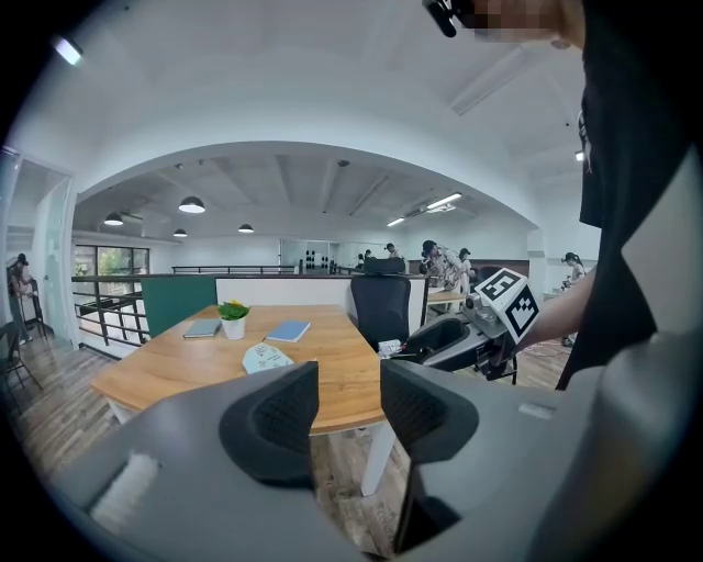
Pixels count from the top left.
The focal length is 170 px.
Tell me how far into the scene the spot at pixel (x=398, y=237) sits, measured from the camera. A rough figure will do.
The spot at pixel (x=398, y=237) sits about 5.41 m away.
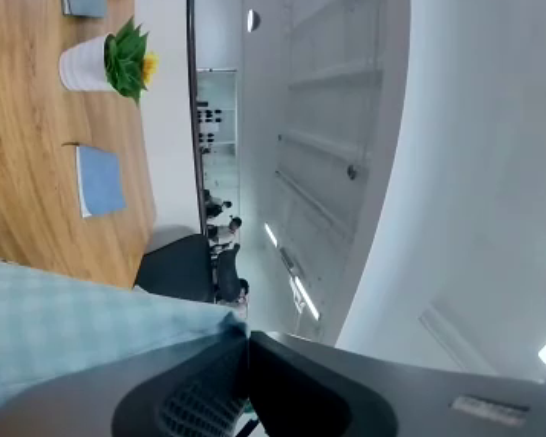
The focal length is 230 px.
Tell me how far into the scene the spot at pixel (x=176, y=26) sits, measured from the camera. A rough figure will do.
The spot at pixel (x=176, y=26) sits about 0.68 m away.
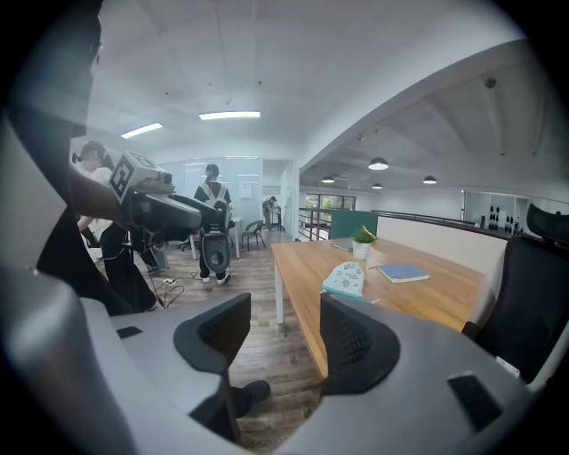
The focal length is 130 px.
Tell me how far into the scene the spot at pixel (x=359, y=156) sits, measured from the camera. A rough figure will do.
The spot at pixel (x=359, y=156) sits about 4.00 m away.
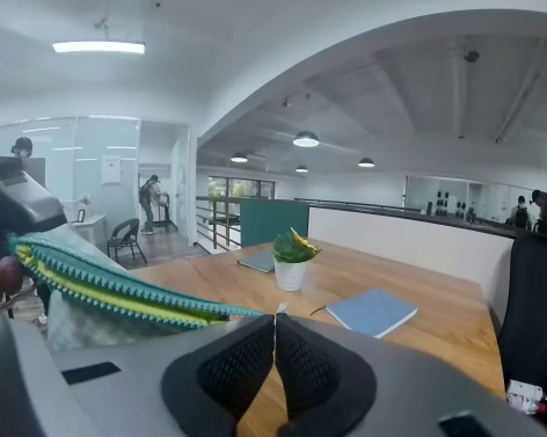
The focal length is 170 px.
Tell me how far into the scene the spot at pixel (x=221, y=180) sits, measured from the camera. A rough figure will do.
The spot at pixel (x=221, y=180) sits about 4.97 m away.
